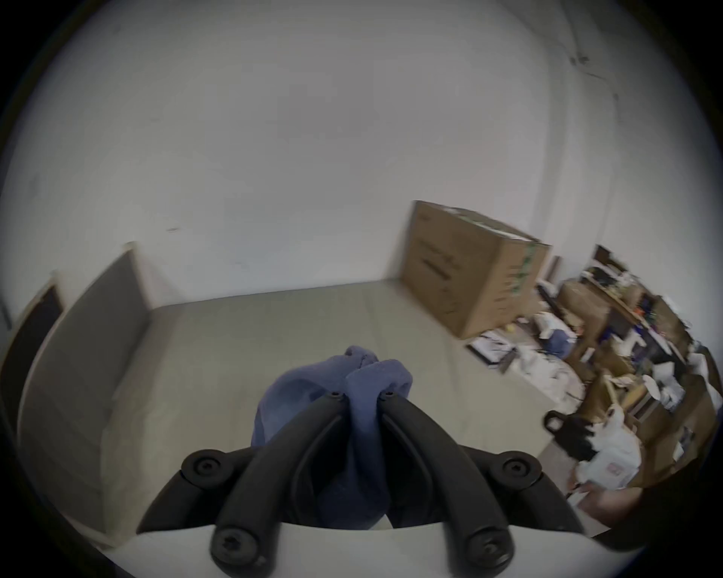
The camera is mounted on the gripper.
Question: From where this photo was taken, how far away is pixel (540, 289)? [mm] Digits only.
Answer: 1314

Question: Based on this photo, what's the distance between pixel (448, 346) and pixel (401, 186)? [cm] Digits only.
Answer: 83.5

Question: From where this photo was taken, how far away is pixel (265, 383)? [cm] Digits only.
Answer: 61.4

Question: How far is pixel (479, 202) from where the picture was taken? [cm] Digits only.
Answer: 129.8

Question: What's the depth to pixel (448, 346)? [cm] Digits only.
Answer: 86.8

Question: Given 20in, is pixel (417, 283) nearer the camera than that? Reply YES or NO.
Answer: NO

